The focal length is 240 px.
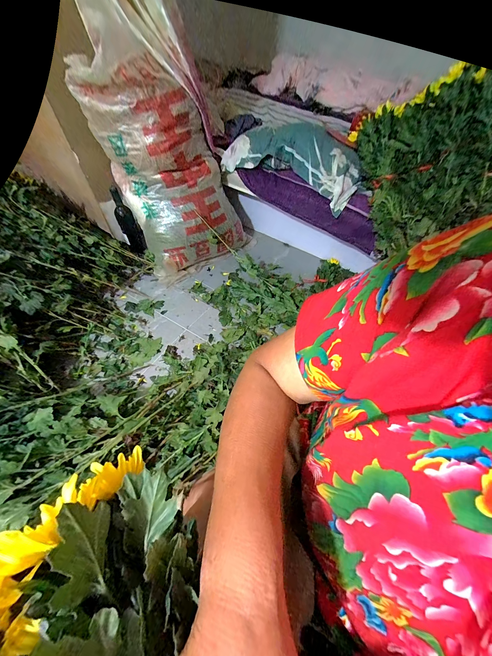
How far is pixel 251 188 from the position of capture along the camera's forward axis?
37.17 inches

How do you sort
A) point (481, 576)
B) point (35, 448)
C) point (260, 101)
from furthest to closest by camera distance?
point (260, 101)
point (35, 448)
point (481, 576)

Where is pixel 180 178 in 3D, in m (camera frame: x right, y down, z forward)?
(-0.231, -0.529, 0.846)

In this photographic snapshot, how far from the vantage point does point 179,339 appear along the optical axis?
2.923ft

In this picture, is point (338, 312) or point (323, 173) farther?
point (323, 173)

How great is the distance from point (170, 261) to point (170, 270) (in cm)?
4.0

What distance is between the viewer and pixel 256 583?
15.0 cm

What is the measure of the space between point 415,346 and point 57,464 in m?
0.700

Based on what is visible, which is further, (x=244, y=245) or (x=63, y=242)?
(x=244, y=245)

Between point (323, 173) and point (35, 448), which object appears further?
point (323, 173)

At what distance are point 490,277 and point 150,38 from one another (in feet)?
3.431

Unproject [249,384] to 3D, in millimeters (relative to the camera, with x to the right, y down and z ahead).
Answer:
(4, 66, 279)

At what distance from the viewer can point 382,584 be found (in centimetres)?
19.8

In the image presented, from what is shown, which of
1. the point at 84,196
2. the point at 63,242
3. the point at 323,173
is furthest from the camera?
the point at 84,196

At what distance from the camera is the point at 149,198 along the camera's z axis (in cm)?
87.1

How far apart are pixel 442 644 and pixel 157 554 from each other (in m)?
0.226

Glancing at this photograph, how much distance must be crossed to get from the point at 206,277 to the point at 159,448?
2.309ft

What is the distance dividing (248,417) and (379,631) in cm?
21.4

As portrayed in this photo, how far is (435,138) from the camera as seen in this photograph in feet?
2.155

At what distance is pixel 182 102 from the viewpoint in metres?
0.755

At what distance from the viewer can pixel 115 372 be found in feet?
2.628

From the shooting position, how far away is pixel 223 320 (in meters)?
0.941

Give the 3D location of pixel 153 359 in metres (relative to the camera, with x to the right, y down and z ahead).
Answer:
(-0.326, 0.110, 0.841)
